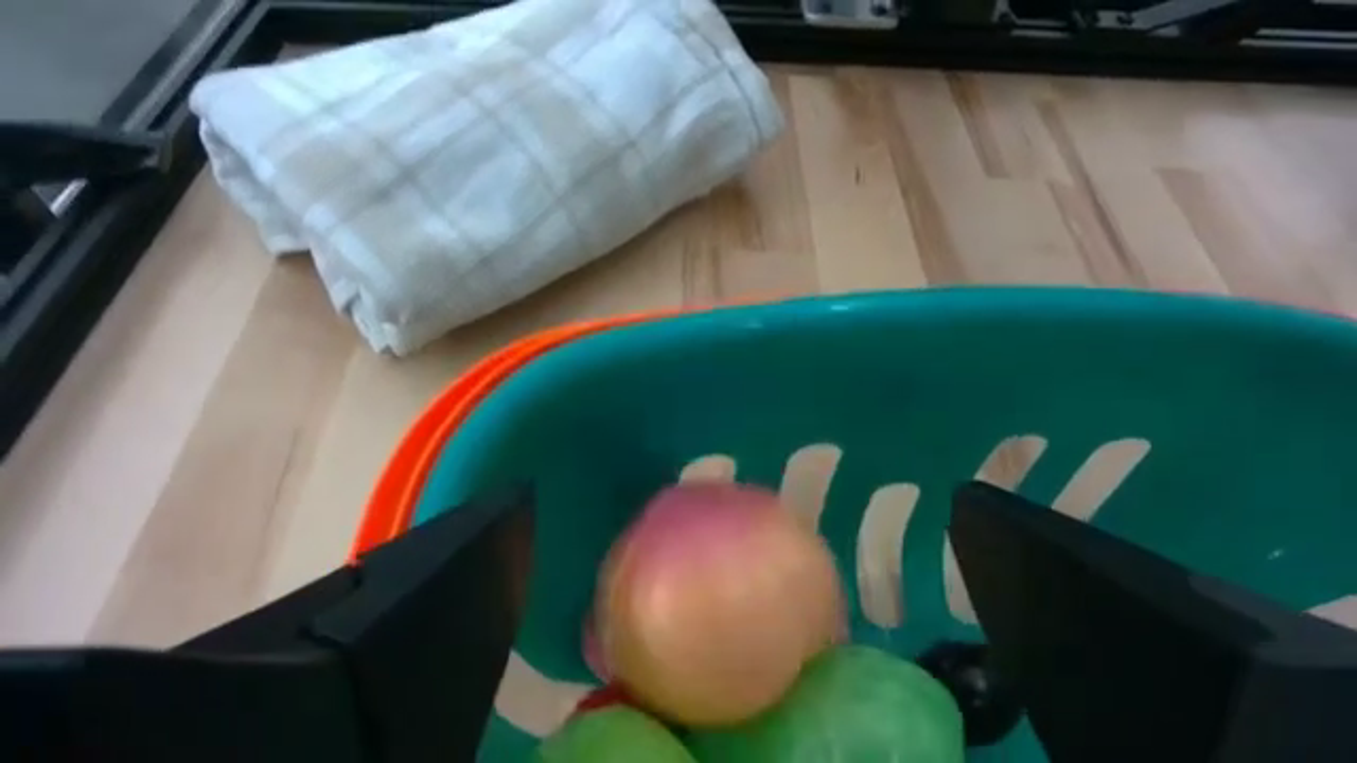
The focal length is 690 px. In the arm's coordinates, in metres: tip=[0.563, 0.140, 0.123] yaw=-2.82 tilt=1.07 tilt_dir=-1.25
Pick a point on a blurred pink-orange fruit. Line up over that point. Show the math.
Blurred pink-orange fruit: pixel (711, 600)
Spot straight below the gripper: (735, 605)
Error right in the image ~ -0.004 m
Error up in the image ~ 0.000 m
Image right, in the arm's axes = (cos(yaw), sin(yaw)) = (cos(-2.82), sin(-2.82)) = (-0.949, -0.316)
Image up, in the arm's axes = (-sin(yaw), cos(yaw)) = (0.316, -0.949)
Move = error right * image right + error up * image up = -0.004 * (-0.949, -0.316) + 0.000 * (0.316, -0.949) = (0.004, 0.001) m
Target = tip + move = (0.563, 0.140) + (0.004, 0.001) = (0.567, 0.141) m
Distance to move = sqrt(0.004**2 + 0.001**2) = 0.004 m
Lined up before the move (within 0.02 m)? 0.004 < 0.02, so yes
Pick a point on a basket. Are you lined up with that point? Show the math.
Basket: pixel (1103, 424)
Spot straight below the gripper: (735, 605)
Error right in the image ~ 0.092 m
Error up in the image ~ 0.044 m
Image right, in the arm's axes = (cos(yaw), sin(yaw)) = (cos(-2.82), sin(-2.82)) = (-0.949, -0.316)
Image up, in the arm's axes = (-sin(yaw), cos(yaw)) = (0.316, -0.949)
Move = error right * image right + error up * image up = 0.092 * (-0.949, -0.316) + 0.044 * (0.316, -0.949) = (-0.073, -0.071) m
Target = tip + move = (0.563, 0.140) + (-0.073, -0.071) = (0.490, 0.069) m
Distance to move = sqrt((-0.073)**2 + (-0.071)**2) = 0.102 m
Lined up (within 0.02 m)? 0.102 >= 0.02, so no
